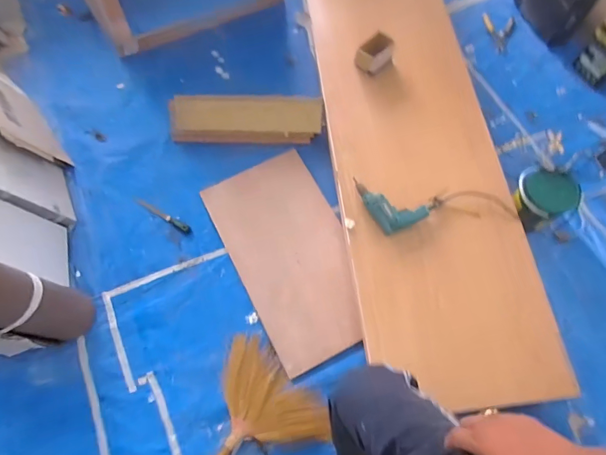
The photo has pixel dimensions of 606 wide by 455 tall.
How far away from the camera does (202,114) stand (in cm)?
167.4

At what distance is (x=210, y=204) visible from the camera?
1590 millimetres

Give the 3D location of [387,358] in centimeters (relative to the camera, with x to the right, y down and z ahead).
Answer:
(26.6, 41.2, 125.0)

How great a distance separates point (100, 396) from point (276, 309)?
2.224ft

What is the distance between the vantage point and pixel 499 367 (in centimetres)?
122.0

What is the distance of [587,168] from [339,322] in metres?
1.23

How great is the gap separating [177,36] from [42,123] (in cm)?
79.3

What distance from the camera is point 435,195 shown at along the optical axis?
57.25 inches

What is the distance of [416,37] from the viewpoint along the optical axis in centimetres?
174.4

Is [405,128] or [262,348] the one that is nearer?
[262,348]

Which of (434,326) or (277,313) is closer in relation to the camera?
(434,326)

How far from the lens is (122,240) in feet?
5.28

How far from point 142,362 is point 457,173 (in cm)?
134.8

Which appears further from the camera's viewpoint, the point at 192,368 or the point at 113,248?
the point at 113,248

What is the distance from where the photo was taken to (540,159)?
5.512ft

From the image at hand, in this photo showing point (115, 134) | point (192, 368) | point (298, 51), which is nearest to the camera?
point (192, 368)

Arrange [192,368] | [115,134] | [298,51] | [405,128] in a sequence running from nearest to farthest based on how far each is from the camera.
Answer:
[192,368] → [405,128] → [115,134] → [298,51]

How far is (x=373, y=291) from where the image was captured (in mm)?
1318

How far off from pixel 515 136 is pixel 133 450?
6.251 ft

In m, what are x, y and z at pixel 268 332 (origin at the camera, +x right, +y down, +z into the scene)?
(-0.125, 0.384, 1.446)

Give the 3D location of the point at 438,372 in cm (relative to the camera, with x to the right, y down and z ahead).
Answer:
(42.4, 45.2, 123.9)

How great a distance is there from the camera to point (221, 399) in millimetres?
1389

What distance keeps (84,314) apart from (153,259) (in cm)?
30.9
